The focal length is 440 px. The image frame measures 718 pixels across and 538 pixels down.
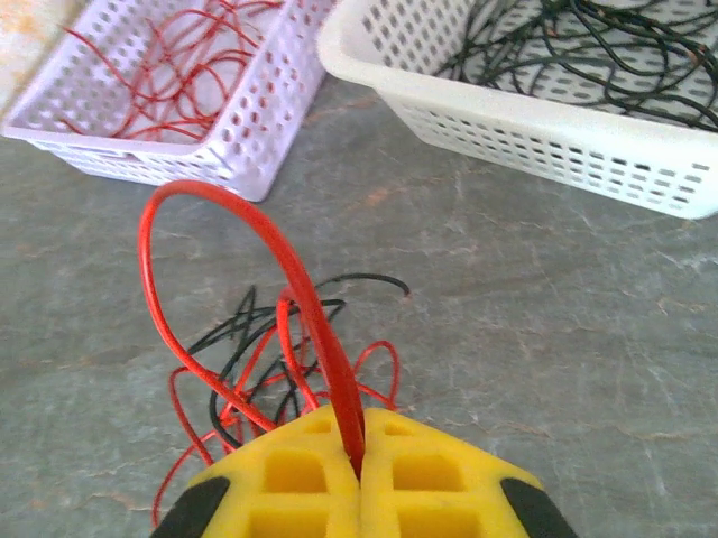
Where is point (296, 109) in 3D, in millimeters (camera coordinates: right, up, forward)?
(-56, 132, 369)

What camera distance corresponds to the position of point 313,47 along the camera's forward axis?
36.9 cm

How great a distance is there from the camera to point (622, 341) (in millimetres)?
235

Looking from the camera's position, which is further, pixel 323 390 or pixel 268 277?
pixel 268 277

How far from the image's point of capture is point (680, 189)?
0.686 ft

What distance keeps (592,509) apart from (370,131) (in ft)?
0.949

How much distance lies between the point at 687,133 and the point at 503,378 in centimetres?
14.7

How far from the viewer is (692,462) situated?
0.673ft

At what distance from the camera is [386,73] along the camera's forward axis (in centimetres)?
22.7

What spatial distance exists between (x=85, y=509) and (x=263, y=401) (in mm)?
146

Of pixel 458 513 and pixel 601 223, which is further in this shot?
pixel 601 223

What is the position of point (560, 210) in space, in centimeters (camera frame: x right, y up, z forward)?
(12.5, 3.5, 27.7)

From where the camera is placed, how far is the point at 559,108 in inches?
7.27

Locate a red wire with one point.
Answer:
[224,213]

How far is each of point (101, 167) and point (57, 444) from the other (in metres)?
0.240

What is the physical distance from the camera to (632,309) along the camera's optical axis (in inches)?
9.45

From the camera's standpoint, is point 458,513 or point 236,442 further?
point 236,442

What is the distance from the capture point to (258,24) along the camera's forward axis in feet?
1.522
